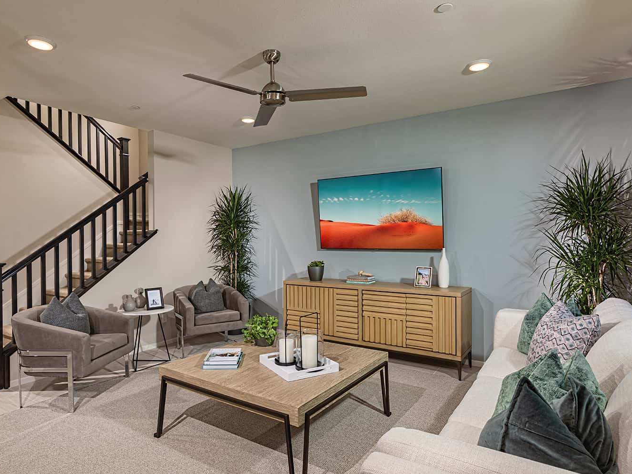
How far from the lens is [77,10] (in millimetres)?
2286

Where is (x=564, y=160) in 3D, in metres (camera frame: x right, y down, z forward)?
(2.24, -0.68, 3.79)

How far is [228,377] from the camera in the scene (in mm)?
2532

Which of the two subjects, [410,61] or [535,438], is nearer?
[535,438]

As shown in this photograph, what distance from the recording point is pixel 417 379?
12.6 feet

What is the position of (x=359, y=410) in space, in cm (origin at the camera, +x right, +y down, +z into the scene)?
(33, 132, 315)

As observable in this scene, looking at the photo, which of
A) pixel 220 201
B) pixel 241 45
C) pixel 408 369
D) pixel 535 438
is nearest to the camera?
pixel 535 438

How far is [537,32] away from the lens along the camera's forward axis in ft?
8.82

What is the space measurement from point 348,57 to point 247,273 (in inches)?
139

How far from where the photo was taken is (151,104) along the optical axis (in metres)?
3.95

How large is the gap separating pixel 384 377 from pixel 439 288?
51.4 inches

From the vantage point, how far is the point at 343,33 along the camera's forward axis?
8.72 feet

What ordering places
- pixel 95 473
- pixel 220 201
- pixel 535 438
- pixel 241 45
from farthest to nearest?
pixel 220 201, pixel 241 45, pixel 95 473, pixel 535 438

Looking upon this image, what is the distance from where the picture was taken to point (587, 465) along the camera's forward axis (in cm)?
128

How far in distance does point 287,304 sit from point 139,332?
5.41 feet

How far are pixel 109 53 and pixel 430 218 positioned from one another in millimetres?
3242

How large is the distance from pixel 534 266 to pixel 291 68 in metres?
2.83

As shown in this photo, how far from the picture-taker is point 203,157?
18.6 ft

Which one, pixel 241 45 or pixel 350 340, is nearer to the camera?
pixel 241 45

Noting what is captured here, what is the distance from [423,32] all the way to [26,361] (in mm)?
3795

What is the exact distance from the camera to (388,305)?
166 inches

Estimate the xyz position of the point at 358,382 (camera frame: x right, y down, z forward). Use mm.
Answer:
(268, 929, 2652)

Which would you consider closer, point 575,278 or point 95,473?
point 95,473
